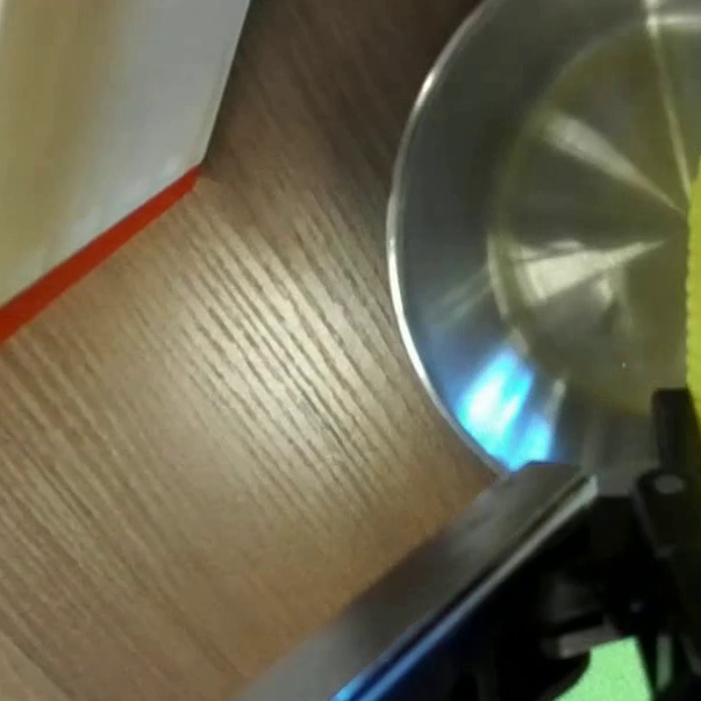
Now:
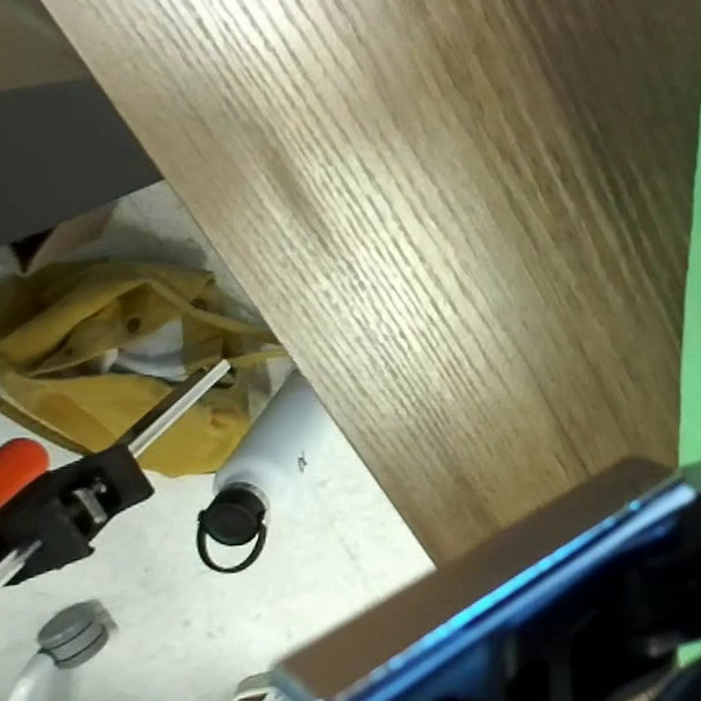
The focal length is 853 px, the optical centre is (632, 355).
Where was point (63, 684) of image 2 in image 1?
out of view
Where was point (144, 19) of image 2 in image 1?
out of view
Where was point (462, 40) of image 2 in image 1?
out of view
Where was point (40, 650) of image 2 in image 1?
out of view
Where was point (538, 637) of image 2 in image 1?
on the gripper
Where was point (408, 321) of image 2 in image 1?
out of view
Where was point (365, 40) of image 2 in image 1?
out of view
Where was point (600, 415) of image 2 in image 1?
out of view
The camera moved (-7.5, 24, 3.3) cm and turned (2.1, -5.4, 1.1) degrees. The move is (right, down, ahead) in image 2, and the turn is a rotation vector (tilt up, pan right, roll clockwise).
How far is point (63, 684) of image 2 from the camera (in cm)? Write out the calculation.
Match in image 1: out of view, so can't triangulate
Estimated depth ≈ 113.1 cm
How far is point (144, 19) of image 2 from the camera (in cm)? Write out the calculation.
Match in image 1: out of view, so can't triangulate
Estimated depth ≈ 21.9 cm
